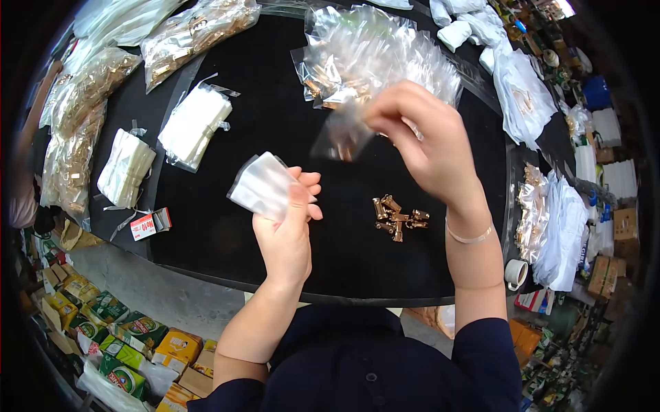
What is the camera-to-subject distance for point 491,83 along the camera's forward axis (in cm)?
37.2

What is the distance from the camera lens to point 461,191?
15.5 cm

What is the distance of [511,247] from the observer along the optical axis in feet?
1.31

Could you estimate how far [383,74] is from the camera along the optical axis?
0.26m

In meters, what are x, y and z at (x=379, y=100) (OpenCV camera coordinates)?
(0.037, -0.090, 0.150)

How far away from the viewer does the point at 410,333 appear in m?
1.21

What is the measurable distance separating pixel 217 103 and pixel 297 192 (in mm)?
163

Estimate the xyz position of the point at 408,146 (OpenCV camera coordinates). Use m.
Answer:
(0.063, -0.055, 0.164)

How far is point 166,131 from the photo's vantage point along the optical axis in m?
0.19

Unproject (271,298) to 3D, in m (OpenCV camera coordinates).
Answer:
(-0.071, 0.099, 0.218)

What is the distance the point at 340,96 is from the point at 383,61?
0.10 meters

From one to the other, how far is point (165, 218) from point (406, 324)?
1392mm

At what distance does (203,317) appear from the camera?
0.91m

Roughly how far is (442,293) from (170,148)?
1.634ft

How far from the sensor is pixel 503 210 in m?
0.38

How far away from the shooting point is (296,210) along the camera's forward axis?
208 mm

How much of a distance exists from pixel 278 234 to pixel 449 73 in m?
0.40

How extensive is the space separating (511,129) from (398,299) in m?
0.48
